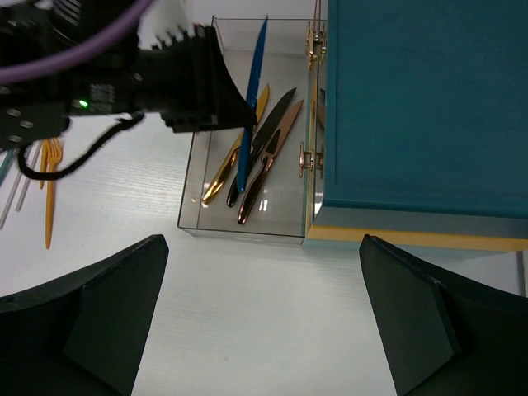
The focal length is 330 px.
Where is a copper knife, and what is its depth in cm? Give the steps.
Location: (272, 150)
Edges: (238, 221), (294, 105)
Size in pixels = sqrt((294 - 238)**2 + (221 - 105)**2) = 129 px
True size ~ 20.0 cm
Distance = focal length * true size / size in pixels = 330 * 20.0 / 129 = 51.2 cm
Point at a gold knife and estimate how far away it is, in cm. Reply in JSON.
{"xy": [217, 185], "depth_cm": 47.7}
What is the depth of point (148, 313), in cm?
12.8
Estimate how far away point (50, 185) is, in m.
0.489
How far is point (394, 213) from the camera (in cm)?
23.3
